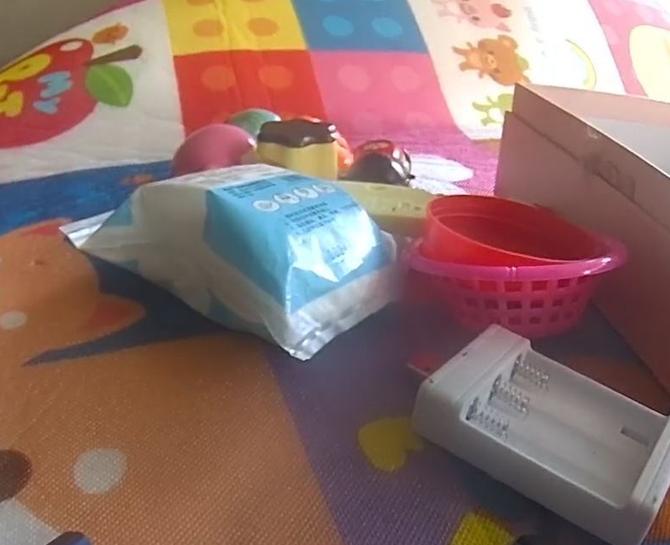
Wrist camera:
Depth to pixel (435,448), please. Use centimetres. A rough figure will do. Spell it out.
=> Eighteen centimetres
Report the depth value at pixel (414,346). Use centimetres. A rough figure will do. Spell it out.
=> Twenty-three centimetres
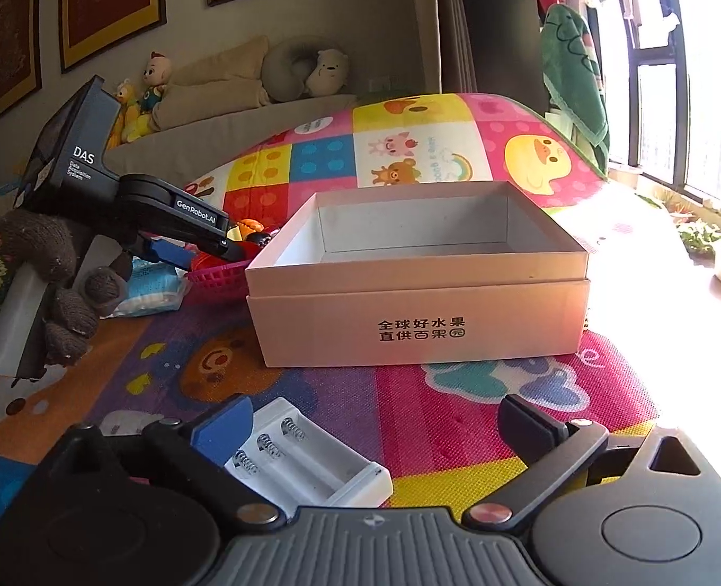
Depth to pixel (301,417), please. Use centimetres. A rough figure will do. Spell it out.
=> Eighteen centimetres
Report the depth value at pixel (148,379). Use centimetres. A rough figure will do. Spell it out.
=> Twenty-five centimetres
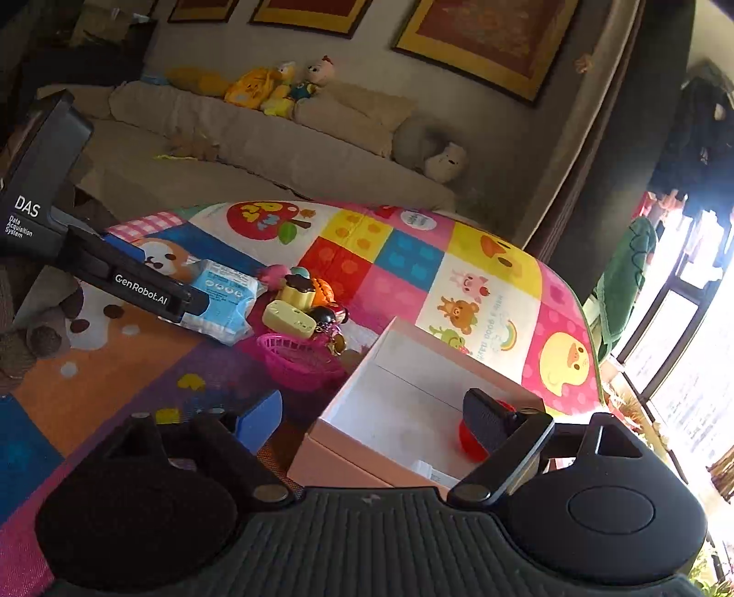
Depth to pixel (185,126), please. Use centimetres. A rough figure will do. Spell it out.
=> One hundred thirty-seven centimetres
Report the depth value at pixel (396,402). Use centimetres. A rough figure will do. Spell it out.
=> Thirty-five centimetres
